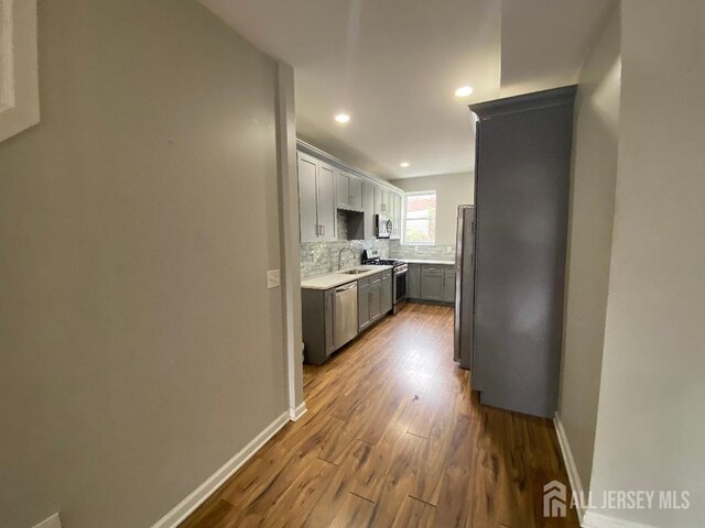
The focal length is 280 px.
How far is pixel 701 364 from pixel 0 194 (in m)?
2.61

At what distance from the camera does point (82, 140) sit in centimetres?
104

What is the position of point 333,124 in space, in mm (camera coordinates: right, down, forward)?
(-215, -1556, 3113)

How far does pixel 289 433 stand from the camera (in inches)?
79.9

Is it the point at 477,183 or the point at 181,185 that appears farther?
the point at 477,183

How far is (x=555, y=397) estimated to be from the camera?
2.12m

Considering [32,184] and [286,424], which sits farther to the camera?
[286,424]

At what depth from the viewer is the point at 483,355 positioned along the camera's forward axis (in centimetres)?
231

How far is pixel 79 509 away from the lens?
3.52 ft

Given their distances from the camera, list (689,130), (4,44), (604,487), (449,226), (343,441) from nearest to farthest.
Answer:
(4,44) → (689,130) → (604,487) → (343,441) → (449,226)

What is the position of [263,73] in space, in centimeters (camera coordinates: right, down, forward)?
(-58, -126, 184)

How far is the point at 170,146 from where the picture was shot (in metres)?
1.33

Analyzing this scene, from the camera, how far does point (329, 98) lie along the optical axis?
98.2 inches

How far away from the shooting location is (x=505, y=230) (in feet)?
7.03

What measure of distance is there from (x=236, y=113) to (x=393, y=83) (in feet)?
4.27

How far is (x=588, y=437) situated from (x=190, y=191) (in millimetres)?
2367

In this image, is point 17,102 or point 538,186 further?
point 538,186

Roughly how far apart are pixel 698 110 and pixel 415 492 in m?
2.16

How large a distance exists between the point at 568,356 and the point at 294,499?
1914mm

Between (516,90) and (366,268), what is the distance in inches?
120

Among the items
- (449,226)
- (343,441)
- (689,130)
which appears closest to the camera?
(689,130)

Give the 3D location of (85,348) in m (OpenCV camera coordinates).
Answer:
(-1.03, 0.32, 1.07)

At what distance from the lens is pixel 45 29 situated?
37.4 inches
